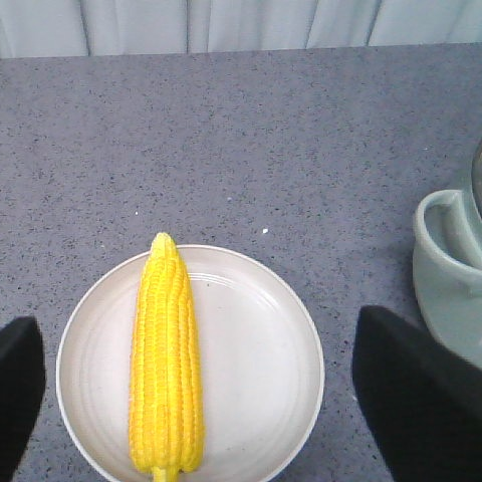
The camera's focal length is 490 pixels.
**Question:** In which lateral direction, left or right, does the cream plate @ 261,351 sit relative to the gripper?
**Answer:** Should be right.

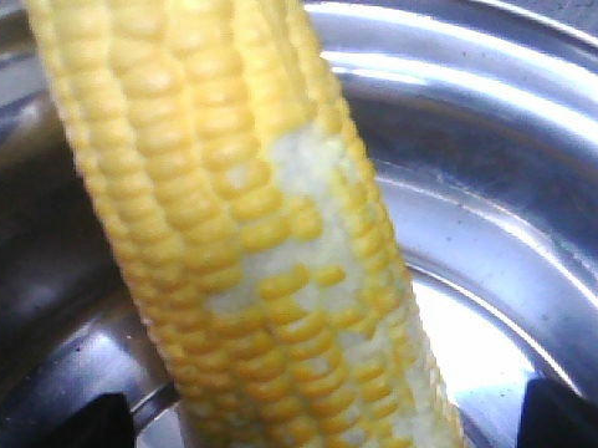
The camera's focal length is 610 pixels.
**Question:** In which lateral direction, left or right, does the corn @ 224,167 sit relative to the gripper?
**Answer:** Should be left.

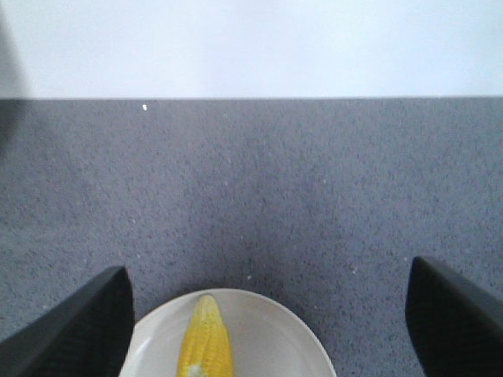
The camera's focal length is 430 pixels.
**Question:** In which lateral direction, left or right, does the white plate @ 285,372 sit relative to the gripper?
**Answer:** Should be right.

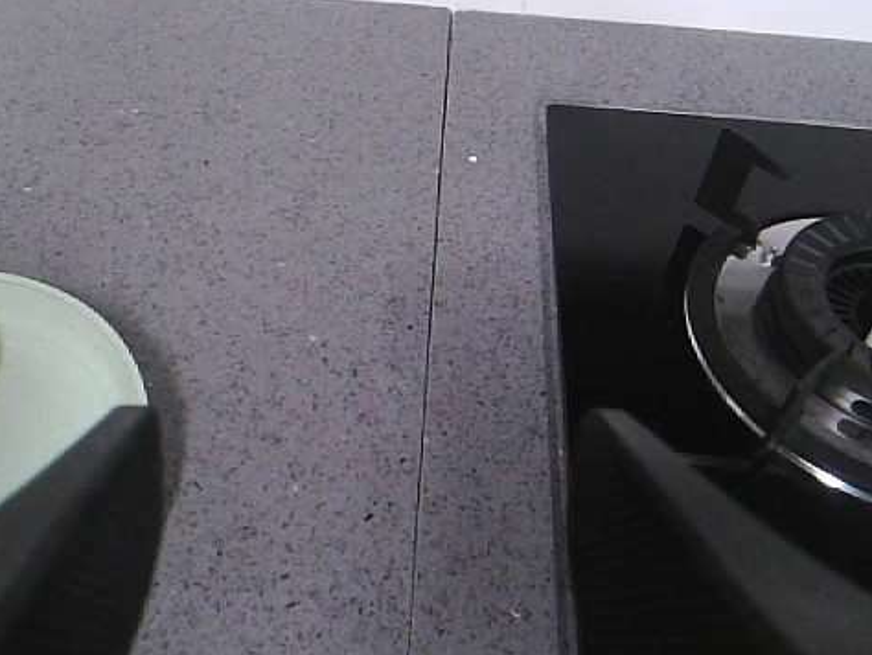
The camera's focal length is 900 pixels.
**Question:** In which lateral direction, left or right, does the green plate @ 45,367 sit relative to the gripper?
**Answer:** Should be left.

